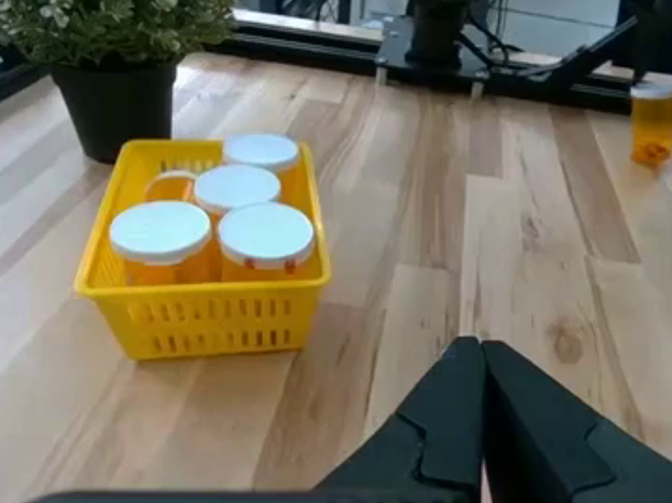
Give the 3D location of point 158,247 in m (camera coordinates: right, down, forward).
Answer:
(-0.079, -0.001, 0.292)

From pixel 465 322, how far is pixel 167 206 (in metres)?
0.177

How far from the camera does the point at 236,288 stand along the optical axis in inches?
11.42

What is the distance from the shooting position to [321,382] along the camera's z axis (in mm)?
318

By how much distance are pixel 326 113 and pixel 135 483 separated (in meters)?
0.411

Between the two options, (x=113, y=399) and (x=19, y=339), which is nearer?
(x=113, y=399)

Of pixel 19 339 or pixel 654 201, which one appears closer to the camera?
pixel 19 339

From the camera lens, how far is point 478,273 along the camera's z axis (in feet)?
1.301

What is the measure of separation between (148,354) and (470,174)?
30.7 centimetres

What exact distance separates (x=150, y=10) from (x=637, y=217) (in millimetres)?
383

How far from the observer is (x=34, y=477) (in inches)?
10.70

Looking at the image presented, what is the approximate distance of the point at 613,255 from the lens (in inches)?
16.57

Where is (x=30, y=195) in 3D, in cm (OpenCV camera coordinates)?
(-20.6, -3.8, 45.4)

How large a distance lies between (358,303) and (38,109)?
36.6 centimetres

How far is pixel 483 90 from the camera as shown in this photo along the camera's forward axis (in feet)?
2.198

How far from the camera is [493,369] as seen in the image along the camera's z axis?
88 millimetres

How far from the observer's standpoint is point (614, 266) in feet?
1.344

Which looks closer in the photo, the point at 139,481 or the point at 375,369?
the point at 139,481

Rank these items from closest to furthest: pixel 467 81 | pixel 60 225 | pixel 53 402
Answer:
1. pixel 53 402
2. pixel 60 225
3. pixel 467 81

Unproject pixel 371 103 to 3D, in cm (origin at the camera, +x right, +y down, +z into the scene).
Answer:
(3.9, -15.2, 62.9)

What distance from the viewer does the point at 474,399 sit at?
77 millimetres

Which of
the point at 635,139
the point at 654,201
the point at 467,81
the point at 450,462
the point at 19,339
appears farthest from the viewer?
the point at 467,81

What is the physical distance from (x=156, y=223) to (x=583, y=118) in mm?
497
